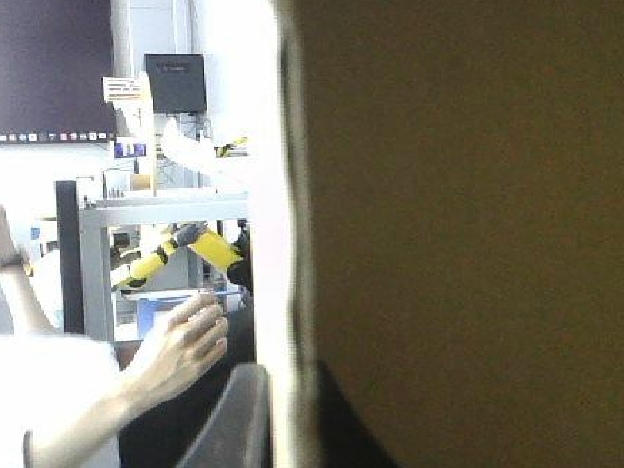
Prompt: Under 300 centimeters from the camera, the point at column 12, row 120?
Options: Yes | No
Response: No

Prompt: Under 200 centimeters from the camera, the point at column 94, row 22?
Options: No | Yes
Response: No

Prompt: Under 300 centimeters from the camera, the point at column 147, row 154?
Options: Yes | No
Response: No

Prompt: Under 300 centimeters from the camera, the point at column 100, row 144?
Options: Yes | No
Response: No

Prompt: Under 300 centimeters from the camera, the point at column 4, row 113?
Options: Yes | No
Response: No

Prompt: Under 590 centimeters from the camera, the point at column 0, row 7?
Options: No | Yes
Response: Yes

